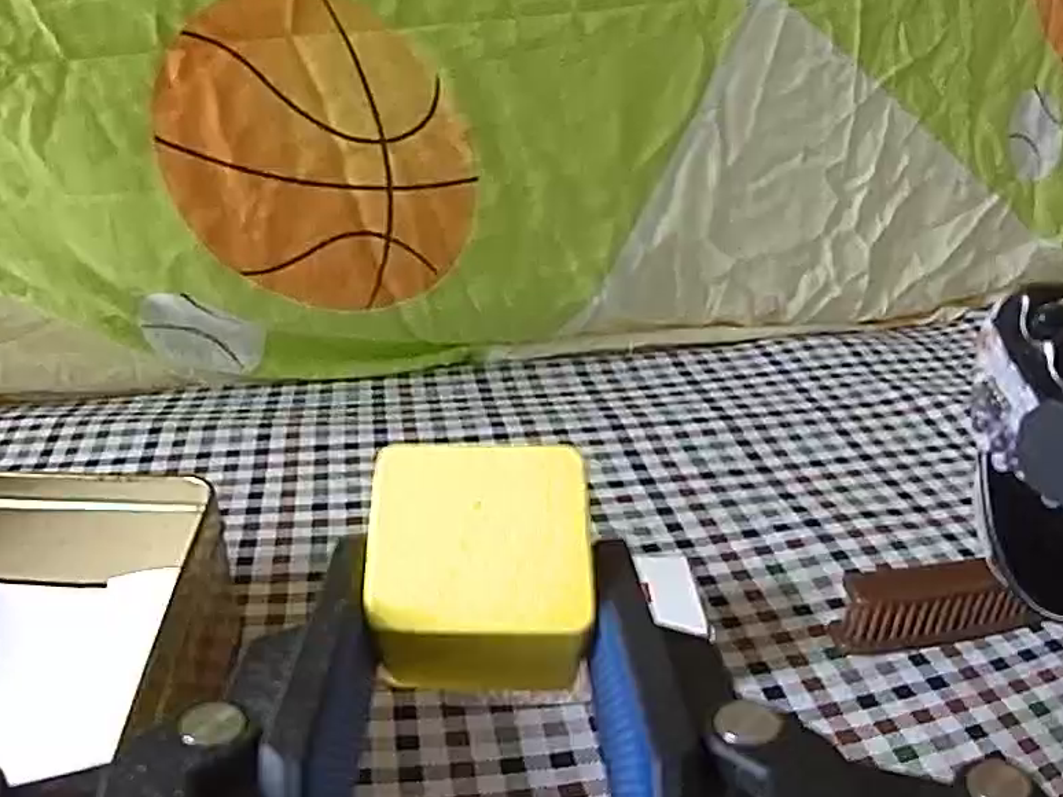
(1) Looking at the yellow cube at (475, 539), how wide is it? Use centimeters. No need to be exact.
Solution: Roughly 3 centimeters.
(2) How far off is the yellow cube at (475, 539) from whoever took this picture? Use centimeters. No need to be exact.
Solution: Roughly 11 centimeters.
